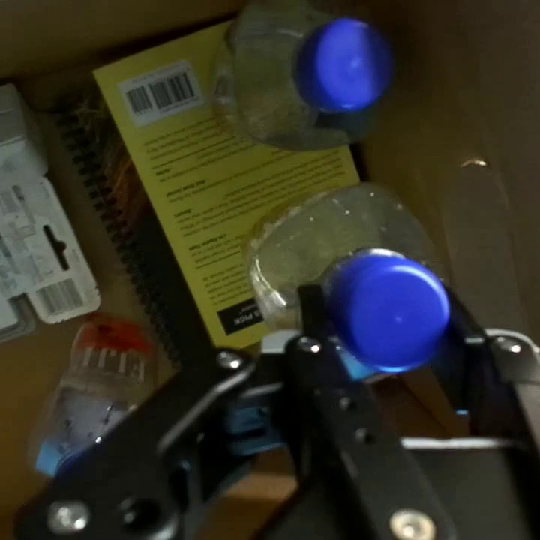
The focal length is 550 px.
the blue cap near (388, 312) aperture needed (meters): 0.031
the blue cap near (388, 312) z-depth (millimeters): 147
